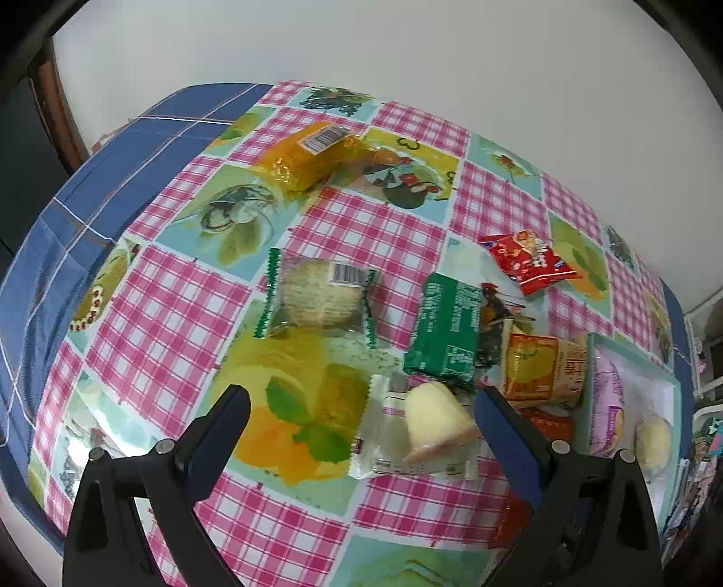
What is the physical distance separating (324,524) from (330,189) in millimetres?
266

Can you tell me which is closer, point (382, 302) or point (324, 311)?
point (324, 311)

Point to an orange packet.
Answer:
(312,154)

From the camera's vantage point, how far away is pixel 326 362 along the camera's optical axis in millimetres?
178

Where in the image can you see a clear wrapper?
(434, 422)

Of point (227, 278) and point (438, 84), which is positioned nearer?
point (227, 278)

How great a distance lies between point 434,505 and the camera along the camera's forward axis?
5.73 inches

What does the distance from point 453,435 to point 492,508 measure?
0.11 m

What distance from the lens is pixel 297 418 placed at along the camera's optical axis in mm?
161

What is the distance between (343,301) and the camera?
0.17 metres

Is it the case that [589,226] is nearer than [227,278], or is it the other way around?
[227,278]

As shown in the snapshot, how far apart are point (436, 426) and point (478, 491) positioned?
0.09 m

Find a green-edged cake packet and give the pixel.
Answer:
(321,298)

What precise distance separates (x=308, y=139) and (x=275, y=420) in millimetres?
222

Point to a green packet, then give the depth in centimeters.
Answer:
[445,330], 17.1 centimeters

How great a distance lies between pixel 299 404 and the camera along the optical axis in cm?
16.4

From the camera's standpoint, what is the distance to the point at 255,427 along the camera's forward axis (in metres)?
0.15

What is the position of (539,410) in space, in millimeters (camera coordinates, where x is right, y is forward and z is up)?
(142, 176, -79)

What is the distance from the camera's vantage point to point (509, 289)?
0.737ft

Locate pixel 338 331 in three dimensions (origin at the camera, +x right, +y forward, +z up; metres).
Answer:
(-0.013, 0.171, -0.013)

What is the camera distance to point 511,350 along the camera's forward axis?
16.8 centimetres
